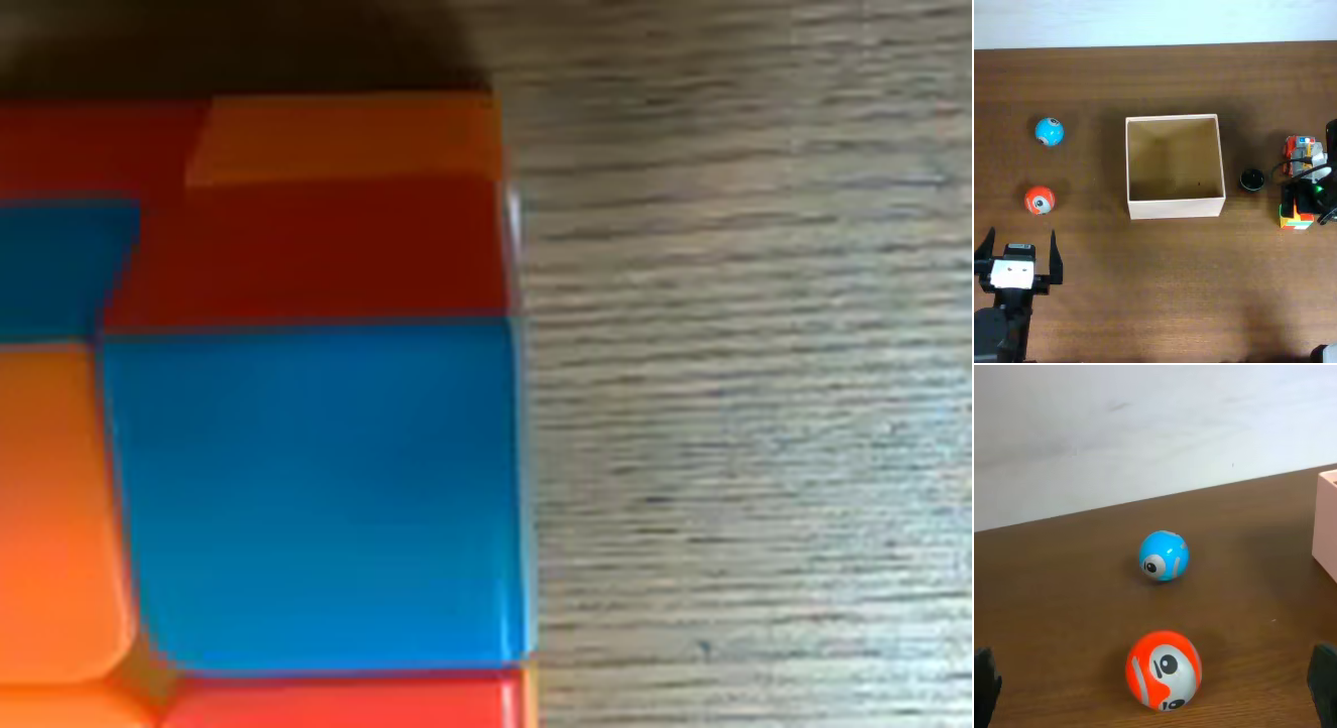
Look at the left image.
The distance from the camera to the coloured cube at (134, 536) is 0.089 m.
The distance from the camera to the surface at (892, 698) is 0.159 m.
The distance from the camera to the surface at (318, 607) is 0.092 m.
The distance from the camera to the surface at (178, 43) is 0.126 m.
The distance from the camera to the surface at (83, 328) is 0.086 m.
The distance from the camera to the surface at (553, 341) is 0.140 m.
